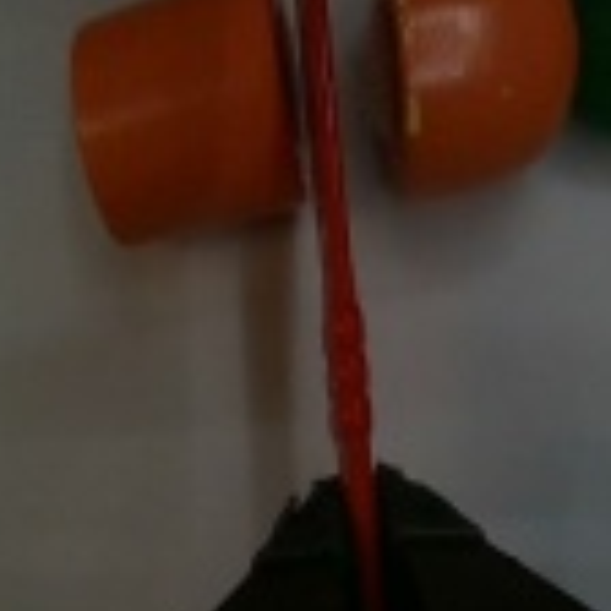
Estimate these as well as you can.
Operator: Work out how far the point at (182, 602) is from the camera's viewpoint. Report lengths in centimetres.
Robot: around 17.0 cm
Operator: Say the depth of the point at (128, 188). Report lengths in centimetres.
Robot: around 15.1 cm
Operator: How far does the camera sit from the point at (226, 133) in centimetres?
Robot: around 14.8 cm
Operator: From where this photo was taken, how far away is the point at (570, 171) in centimetres?
Robot: around 17.7 cm
Operator: When you look at this photo, can you tell me which of the two, the point at (264, 8) or the point at (62, 433), is positioned farther away from the camera that took it?
Robot: the point at (62, 433)
Operator: Taking 10 cm as the threshold, is the point at (504, 499) beyond it from the camera? Yes or no?
Robot: yes
Operator: What is the direct line distance between the point at (570, 171) and the point at (182, 602) in centimetres?
Robot: around 10.3 cm
Operator: Please give distance of the point at (504, 499) from the point at (128, 188). Report lengths in centimetres.
Robot: around 8.5 cm
